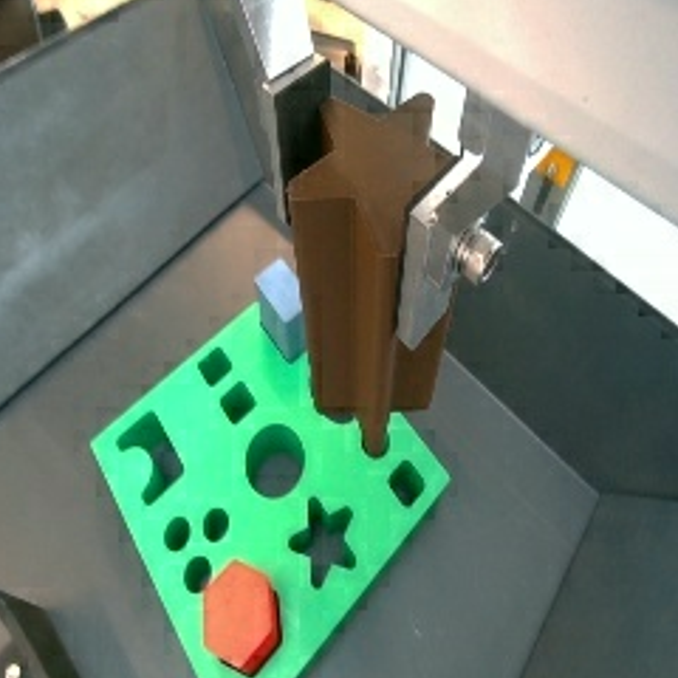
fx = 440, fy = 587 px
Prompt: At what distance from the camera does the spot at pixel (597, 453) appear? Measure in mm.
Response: Around 423 millimeters

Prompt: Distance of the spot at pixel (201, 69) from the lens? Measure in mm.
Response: Around 563 millimeters

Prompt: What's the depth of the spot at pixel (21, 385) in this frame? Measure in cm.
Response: Around 46.3 centimeters

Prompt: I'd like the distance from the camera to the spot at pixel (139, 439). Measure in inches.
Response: Around 16.5 inches

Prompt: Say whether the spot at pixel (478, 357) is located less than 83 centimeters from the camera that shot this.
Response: Yes

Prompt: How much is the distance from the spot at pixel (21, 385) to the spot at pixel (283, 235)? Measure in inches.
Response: Around 12.6 inches

